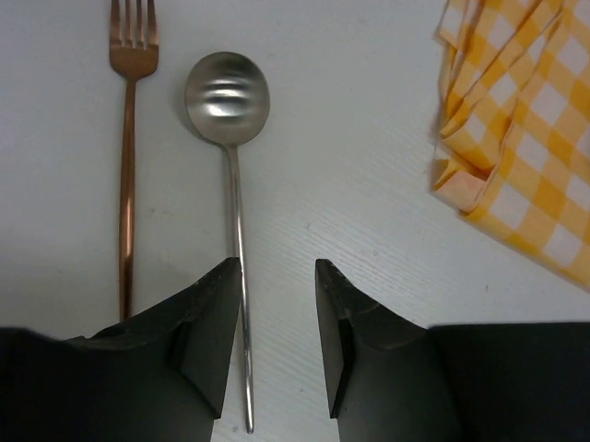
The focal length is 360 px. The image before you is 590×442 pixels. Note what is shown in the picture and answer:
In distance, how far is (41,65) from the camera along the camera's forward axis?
0.644 ft

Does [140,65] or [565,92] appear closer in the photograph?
[140,65]

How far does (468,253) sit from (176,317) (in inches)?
8.86

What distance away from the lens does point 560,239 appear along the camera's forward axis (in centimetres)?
25.7

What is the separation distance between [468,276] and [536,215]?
66 mm

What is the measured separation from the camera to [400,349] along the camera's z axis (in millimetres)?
43

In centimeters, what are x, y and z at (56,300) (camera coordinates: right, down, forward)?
(-12.4, 3.8, 18.4)

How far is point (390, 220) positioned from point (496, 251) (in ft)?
0.286

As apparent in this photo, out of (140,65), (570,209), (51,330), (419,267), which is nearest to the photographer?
(51,330)

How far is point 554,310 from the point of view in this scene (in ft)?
0.874

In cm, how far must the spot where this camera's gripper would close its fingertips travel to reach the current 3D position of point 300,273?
7.1

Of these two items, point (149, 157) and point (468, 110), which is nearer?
point (149, 157)

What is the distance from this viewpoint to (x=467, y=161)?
25.4cm

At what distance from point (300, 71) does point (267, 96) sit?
3.9 centimetres

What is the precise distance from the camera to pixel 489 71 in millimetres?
266

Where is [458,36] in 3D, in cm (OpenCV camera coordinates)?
(12.2, -14.4, 27.0)

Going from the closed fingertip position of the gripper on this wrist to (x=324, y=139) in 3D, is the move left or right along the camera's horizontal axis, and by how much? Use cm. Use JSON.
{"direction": "right", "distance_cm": 2.3}

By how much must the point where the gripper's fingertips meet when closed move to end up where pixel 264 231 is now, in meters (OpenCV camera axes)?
(-0.014, -0.013, 0.067)

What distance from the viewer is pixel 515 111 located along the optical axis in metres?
0.267

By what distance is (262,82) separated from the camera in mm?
209

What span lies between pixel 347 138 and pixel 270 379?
6.21 inches

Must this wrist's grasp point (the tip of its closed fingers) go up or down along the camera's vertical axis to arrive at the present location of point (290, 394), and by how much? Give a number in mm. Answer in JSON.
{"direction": "down", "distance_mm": 82}

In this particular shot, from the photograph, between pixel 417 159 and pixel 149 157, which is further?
pixel 417 159

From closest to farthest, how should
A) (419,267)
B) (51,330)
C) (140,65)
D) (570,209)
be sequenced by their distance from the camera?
(51,330)
(140,65)
(419,267)
(570,209)

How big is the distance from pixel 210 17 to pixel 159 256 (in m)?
0.152

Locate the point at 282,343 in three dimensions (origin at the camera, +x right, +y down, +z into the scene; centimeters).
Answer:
(-0.9, 6.9, 21.1)

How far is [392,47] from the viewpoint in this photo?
0.845 feet
